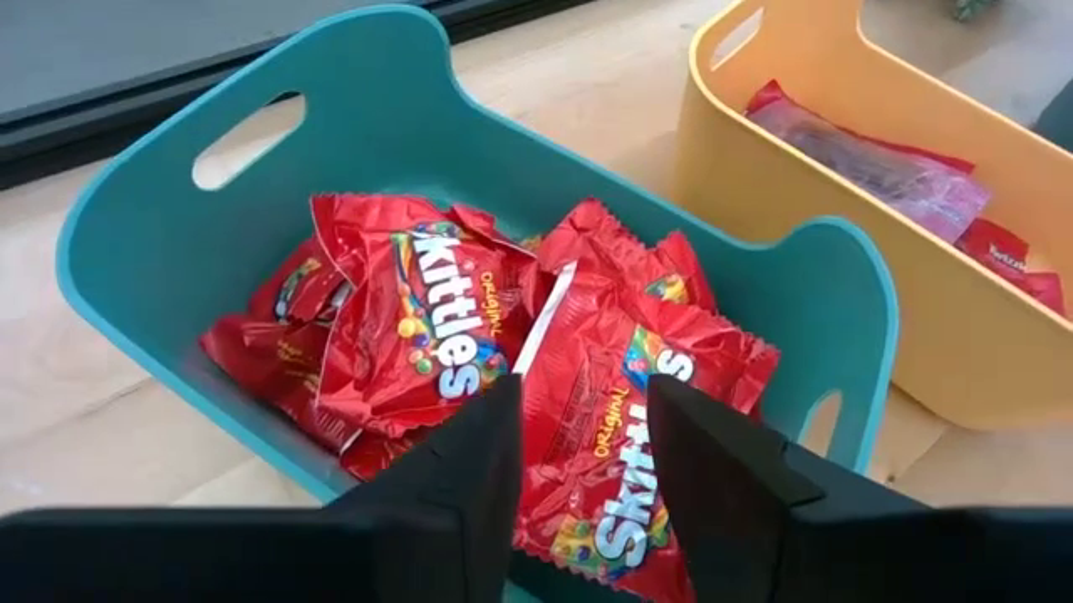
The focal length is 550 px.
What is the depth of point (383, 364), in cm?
14.5
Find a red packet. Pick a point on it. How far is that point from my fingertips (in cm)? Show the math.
Where the fingertips would meet: pixel (591, 402), depth ≈ 11.0 cm
Red packet: pixel (433, 320), depth ≈ 15.1 cm
Ahead = object depth - fingertip depth = 15.1 - 11.0 = 4.1 cm
Right of the fingertips ≈ -4.0 cm
Down from the fingertips ≈ -1.5 cm
Distance = √(ahead² + right² + down²) = √(4.1² + (-4.0)² + (-1.5)²) = 5.9 cm
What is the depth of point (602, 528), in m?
0.134
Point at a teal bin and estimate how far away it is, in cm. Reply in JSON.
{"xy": [173, 248], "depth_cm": 16.3}
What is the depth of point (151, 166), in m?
0.150
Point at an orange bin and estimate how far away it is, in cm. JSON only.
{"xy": [984, 345], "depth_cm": 17.6}
